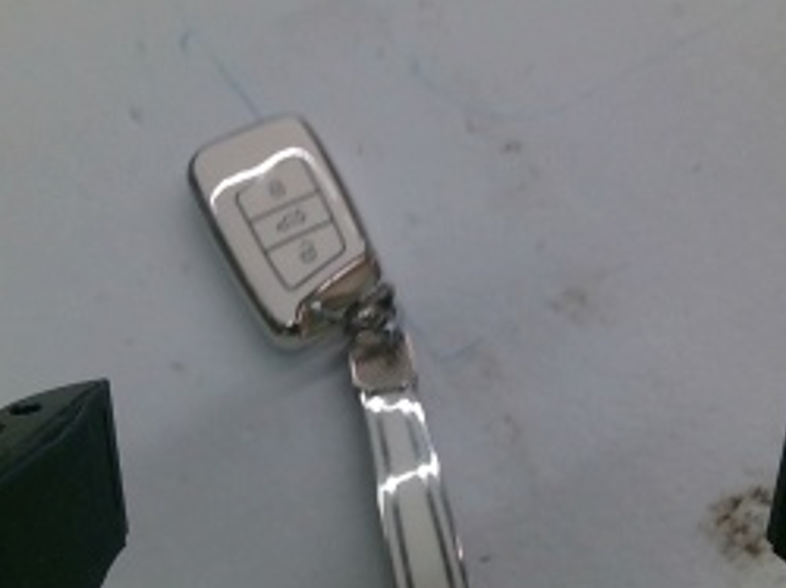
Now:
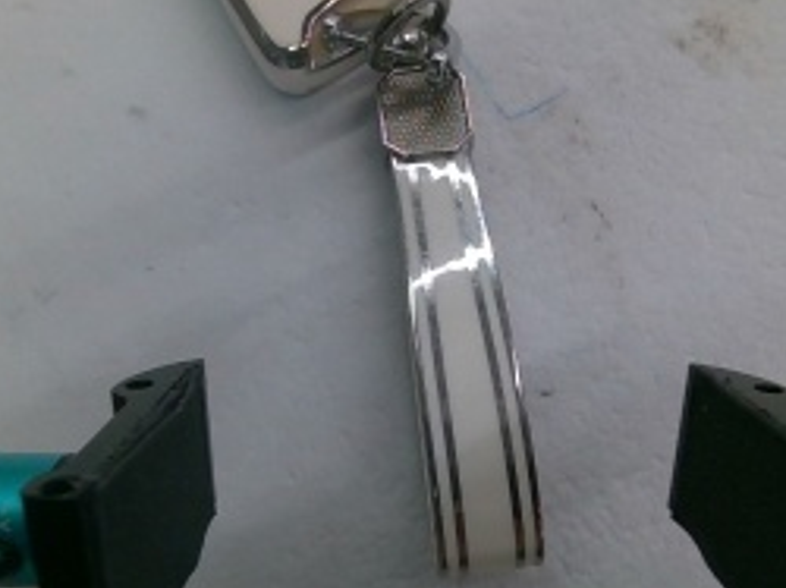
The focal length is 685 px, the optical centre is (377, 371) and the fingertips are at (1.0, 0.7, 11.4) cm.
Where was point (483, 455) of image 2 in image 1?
out of view
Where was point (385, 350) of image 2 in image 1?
[361, 533]
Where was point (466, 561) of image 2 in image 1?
out of view
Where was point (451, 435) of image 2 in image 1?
out of view
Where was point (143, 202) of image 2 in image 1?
[179, 430]
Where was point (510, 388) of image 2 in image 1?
[456, 564]
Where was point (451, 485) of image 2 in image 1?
out of view
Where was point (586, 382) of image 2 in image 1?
[514, 548]
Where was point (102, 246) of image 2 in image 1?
[147, 464]
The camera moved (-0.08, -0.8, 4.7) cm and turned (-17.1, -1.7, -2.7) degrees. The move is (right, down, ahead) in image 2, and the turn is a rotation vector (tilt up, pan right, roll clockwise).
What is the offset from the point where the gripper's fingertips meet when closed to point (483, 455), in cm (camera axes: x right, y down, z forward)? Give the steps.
In image 1: out of view, so can't triangulate
Estimated depth ≈ 12.2 cm
Right of the camera = (x - centre x) * depth / focal length = (483 - 377) * 12.2 / 685 = 1.9 cm
Down from the camera = (y - centre y) * depth / focal length = (455 - 371) * 12.2 / 685 = 1.5 cm
Offset = (right, down, depth) - fingertips = (1.9, 1.5, 12.2) - (1.0, 0.7, 11.4) = (0.9, 0.8, 0.8) cm
Would the fingertips close on that exact spot? maybe
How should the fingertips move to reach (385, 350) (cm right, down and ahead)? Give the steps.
In image 1: (361, 533)
Lens distortion: small
Without the rotation = (361, 533) rotated by (17.1, 1.7, 2.7) degrees = (379, 325)
Disparity in y = 325 - 350 = -25 px
Pixels from centre = 325 - 371 = -46 px
Depth = (focal length * move down - pixels from centre * move ahead) / disparity = (685 * (-0.8) - (-46) * 4.7) / (-25) = (-548 - (-216.2)) / (-25) = -331.8 / (-25) = 13.3 cm
Right of the camera = (x - centre x) * depth / focal length = (385 - 377) * 13.3 / 685 = 0.2 cm
Down from the camera = (y - centre y) * depth / focal length = (350 - 371) * 13.3 / 685 = -0.4 cm
Offset = (right, down, depth) - fingertips = (0.2, -0.4, 13.3) - (1.0, 0.7, 11.4) = (-0.8, -1.1, 1.9) cm
Would the fingertips close on that exact spot? no
